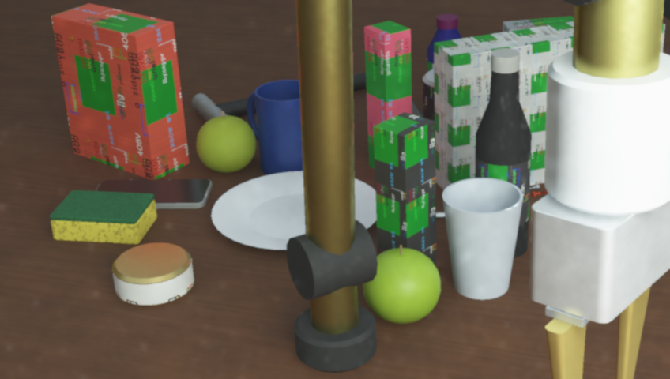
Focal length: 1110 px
Comparing how far the point at (x=13, y=2) and the mug @ (x=277, y=125) are from the camera, the nearer is the mug @ (x=277, y=125).
Comparing how far the point at (x=419, y=163) and the box @ (x=386, y=75) are from the camera, the farther is the box @ (x=386, y=75).
The real-world distance between the box @ (x=386, y=75) and the mug @ (x=277, y=125) is approximately 0.15 m.
